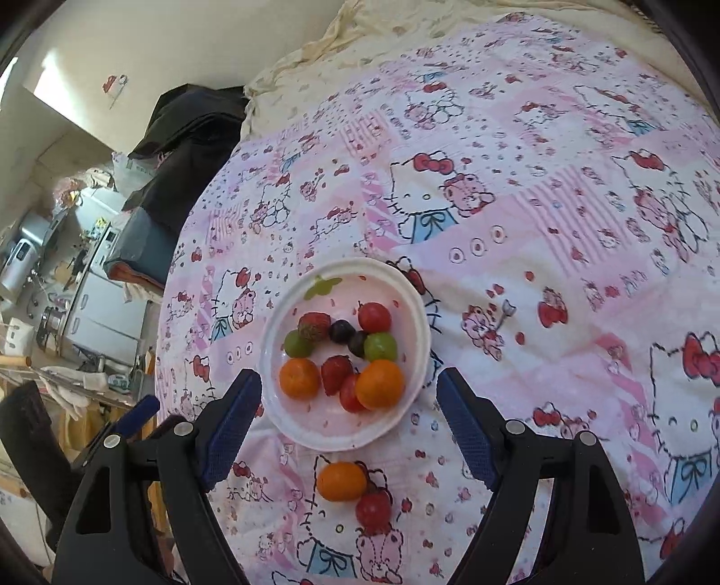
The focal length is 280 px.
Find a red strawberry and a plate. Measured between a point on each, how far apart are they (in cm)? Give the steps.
Red strawberry: at (313, 326), depth ≈ 27.7 cm
Plate: at (333, 289), depth ≈ 31.6 cm
Difference in the image plane ≈ 4.2 cm
Depth difference = 31.6 - 27.7 = 3.9 cm
Total distance = √(difference in the image plane² + depth difference²) = √(4.2² + 3.9²) = 5.7 cm
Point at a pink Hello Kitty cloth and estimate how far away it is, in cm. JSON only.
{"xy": [536, 179], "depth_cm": 20.7}
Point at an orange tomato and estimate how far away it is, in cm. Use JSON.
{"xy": [343, 480], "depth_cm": 19.4}
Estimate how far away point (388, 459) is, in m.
0.21
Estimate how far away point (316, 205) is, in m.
0.40
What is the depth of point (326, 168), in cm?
42.2
